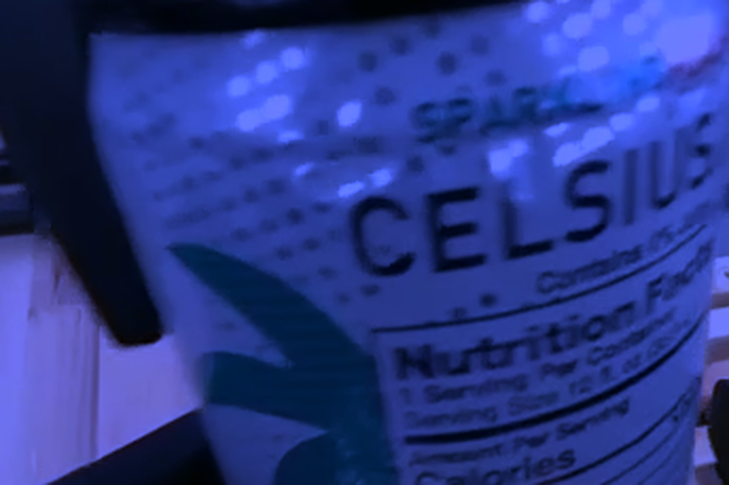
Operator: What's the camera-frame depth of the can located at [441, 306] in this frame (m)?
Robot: The camera sees the can located at [441, 306] at a depth of 0.053 meters.
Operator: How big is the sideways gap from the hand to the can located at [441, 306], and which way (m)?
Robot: Measured sideways from the fingers, the position of the can located at [441, 306] is 0.010 meters to the left.
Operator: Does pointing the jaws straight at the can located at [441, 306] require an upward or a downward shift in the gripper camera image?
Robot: Aiming the end effector at the can located at [441, 306] requires, in the camera image, a move up.
